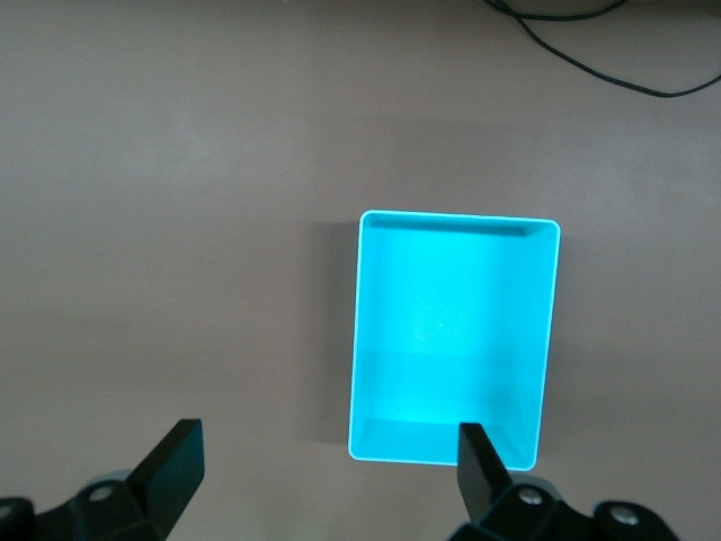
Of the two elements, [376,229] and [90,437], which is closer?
[376,229]

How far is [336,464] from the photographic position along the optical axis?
663mm

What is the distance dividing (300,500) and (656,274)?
0.626m

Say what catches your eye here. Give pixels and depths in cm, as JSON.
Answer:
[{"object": "bin", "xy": [542, 338], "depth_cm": 55.6}]

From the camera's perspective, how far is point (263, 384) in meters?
0.655

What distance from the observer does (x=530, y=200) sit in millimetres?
613

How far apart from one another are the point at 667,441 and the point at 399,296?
17.81 inches

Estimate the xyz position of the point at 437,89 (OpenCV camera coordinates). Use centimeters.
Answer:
(10.3, -25.4, 60.3)

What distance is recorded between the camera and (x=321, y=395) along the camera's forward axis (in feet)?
2.142

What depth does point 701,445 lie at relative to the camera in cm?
63.8

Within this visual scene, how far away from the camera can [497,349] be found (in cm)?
63.6

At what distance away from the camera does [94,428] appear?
0.672 m

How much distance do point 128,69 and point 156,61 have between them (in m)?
0.041

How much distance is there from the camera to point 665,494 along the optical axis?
0.647 meters

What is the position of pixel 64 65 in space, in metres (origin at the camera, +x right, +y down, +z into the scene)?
(-0.428, -0.296, 0.619)

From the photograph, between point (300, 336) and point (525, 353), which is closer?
point (525, 353)

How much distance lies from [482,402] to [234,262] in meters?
0.420

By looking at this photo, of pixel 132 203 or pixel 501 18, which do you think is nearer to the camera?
pixel 501 18
